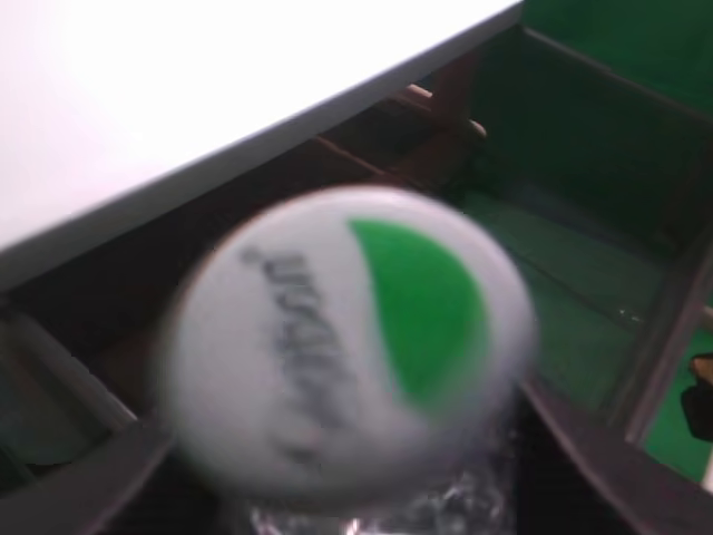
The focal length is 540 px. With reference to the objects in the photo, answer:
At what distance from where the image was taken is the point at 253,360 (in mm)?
71

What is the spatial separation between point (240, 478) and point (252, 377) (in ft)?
0.041

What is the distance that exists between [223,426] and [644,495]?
5.3 cm

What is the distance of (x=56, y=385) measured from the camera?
0.240m

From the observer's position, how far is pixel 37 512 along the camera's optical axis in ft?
0.209

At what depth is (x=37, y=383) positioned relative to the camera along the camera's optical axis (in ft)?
0.775

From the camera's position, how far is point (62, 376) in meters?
0.238

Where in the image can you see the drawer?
(657, 334)

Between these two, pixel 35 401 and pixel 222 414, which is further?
pixel 35 401

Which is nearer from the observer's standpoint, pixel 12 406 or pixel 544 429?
pixel 544 429

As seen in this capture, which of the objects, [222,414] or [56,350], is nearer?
[222,414]

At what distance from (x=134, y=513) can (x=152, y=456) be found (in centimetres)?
1.2

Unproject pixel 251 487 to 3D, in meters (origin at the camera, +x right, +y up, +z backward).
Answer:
(-0.013, -0.029, -0.068)

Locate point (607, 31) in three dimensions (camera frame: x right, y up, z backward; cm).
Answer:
(21.4, 18.9, -47.5)

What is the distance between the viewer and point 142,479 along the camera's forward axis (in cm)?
7.2

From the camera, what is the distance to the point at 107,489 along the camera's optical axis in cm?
6.9

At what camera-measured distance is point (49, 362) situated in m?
0.232

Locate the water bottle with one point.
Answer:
(344, 347)

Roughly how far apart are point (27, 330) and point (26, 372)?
20 millimetres
